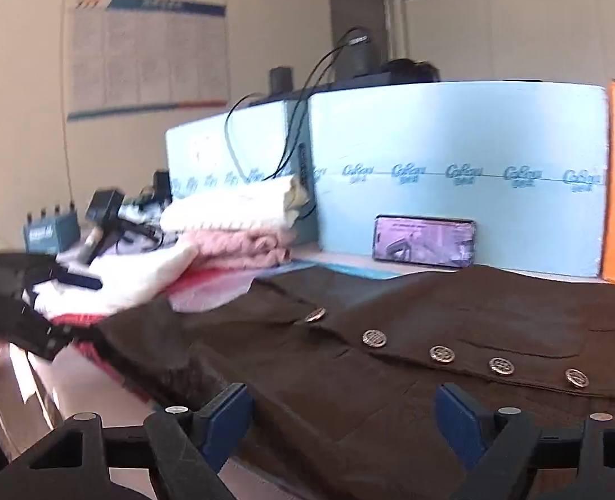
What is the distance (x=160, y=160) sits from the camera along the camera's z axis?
2530 mm

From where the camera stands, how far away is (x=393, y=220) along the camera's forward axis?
660 mm

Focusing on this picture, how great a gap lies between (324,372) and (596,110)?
1.657ft

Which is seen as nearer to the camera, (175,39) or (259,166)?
(259,166)

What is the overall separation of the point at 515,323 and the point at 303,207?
0.497 metres

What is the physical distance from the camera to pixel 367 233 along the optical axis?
70.1 centimetres

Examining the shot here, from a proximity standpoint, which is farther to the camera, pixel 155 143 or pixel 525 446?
pixel 155 143

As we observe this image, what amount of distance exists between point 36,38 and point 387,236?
2.342 meters

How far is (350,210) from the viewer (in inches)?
27.86

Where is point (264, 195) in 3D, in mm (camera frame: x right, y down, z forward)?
(-74, -93, 712)

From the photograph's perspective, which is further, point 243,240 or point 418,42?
point 418,42

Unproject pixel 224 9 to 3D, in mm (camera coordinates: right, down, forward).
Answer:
(-625, -1759, 2678)

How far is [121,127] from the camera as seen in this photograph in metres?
2.300

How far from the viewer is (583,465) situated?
0.057 meters

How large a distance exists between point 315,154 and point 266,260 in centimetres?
20.3

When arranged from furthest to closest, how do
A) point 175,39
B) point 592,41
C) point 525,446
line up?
1. point 592,41
2. point 175,39
3. point 525,446

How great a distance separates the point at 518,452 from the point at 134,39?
110.67 inches

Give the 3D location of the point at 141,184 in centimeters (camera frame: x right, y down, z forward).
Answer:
(-102.9, -42.1, 244.5)

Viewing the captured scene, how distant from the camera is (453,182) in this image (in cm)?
60.1

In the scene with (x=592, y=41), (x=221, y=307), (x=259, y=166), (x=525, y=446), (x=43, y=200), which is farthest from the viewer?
(x=592, y=41)

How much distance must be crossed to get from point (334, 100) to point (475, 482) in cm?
68.2

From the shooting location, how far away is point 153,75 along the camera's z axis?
94.10 inches

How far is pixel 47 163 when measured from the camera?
6.509ft
